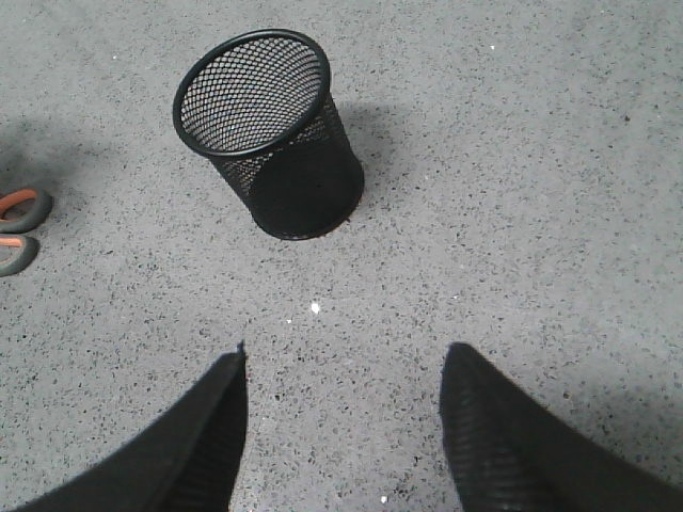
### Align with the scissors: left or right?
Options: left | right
left

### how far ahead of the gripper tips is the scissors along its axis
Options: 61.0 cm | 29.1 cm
29.1 cm

